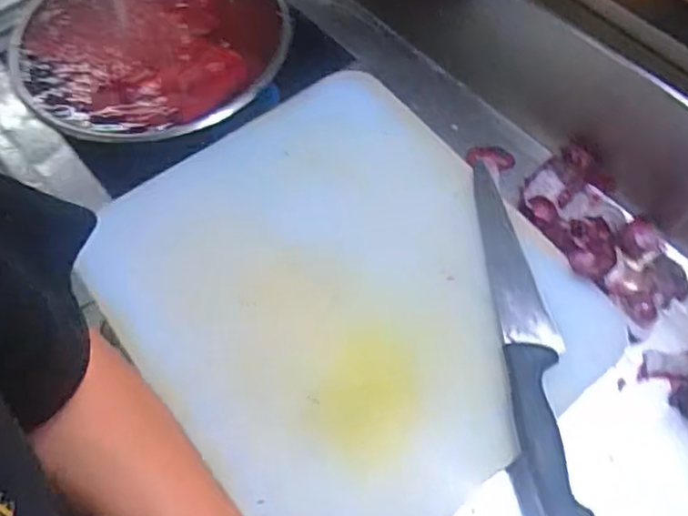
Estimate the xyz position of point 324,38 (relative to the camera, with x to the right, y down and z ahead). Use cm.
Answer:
(-2.3, -26.5, 77.6)

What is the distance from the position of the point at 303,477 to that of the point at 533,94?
0.55m

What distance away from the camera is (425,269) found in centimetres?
57.7

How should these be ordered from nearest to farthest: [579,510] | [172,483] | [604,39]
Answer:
[172,483]
[579,510]
[604,39]

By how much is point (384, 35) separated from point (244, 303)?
0.37 m

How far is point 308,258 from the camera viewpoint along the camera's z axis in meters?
0.59

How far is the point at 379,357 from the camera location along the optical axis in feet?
1.80

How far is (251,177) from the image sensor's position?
63.0 centimetres

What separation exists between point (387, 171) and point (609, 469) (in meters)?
0.31

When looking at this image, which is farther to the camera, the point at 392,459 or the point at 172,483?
the point at 392,459

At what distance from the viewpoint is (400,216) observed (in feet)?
1.98

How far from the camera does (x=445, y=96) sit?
728mm

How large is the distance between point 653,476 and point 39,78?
706 millimetres

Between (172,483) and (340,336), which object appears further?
(340,336)

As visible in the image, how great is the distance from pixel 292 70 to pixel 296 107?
164mm

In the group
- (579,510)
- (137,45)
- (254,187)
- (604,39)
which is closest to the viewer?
(579,510)

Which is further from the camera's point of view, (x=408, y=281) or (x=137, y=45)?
(x=137, y=45)

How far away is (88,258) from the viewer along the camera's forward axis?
58.9cm

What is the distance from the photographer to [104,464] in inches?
14.17

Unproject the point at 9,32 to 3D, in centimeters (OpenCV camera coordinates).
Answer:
(-38.1, -25.9, 75.2)

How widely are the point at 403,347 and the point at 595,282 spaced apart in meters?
0.18

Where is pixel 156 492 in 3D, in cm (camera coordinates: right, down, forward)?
(-9.8, 12.2, 36.8)

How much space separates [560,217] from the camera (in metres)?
0.62
